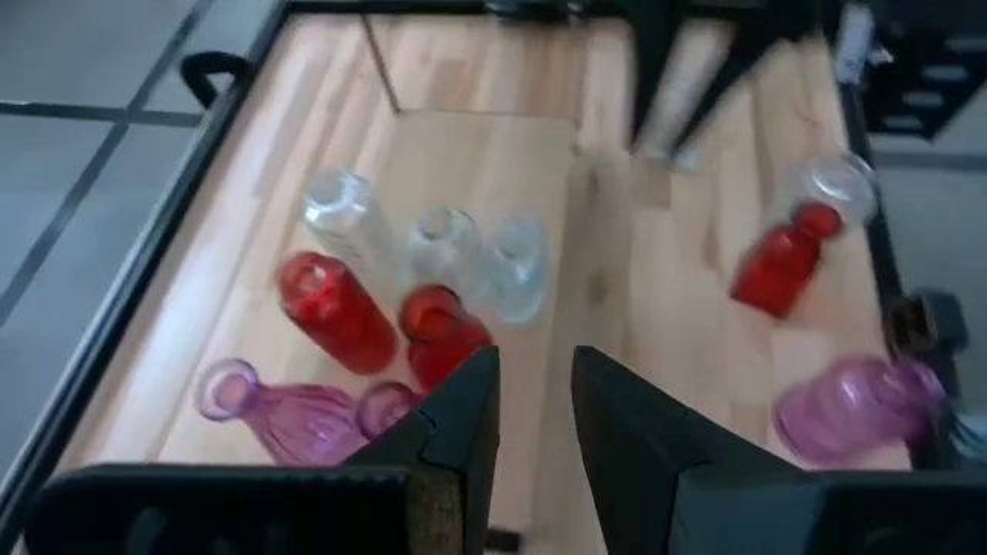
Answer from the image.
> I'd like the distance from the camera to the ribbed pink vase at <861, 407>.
31.6 cm
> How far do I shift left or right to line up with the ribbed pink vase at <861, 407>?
Right: 22.2 cm
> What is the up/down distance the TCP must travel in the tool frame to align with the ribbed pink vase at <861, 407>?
Down: 12.8 cm
